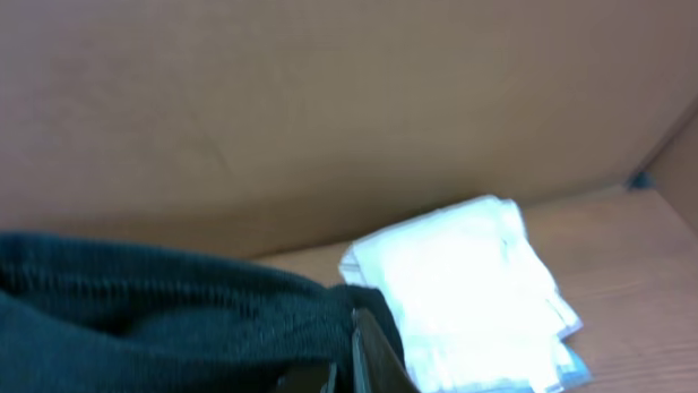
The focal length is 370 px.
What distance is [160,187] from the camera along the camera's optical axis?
508 mm

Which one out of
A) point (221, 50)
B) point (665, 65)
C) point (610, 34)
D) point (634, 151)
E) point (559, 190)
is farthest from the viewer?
point (559, 190)

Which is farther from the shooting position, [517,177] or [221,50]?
[517,177]

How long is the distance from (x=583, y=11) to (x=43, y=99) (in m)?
0.575

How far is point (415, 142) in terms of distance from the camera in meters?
0.517

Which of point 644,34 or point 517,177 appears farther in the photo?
point 517,177

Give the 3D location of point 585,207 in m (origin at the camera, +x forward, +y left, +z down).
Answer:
(0.661, -0.426, 0.020)

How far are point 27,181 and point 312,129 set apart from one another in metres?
0.374

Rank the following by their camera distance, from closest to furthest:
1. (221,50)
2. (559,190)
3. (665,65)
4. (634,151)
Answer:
(221,50) < (665,65) < (634,151) < (559,190)

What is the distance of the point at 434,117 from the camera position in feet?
1.583

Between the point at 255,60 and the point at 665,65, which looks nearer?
the point at 255,60

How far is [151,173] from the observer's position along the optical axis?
0.484 metres

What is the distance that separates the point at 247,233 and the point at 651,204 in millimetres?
709

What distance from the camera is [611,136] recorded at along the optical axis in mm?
577

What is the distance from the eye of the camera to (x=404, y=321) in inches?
18.59

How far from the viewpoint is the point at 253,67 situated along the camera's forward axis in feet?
1.246

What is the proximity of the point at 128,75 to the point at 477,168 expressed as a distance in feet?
1.605

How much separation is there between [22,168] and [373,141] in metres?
0.442

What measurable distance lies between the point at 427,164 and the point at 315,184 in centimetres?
17.3

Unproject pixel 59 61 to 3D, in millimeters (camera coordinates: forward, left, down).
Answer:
(343, 276, -129)

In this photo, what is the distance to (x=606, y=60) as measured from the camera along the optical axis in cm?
45.0

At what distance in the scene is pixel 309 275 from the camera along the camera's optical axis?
26.51 inches

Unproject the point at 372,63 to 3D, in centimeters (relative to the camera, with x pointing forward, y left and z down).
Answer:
(40.0, -2.6, -14.5)
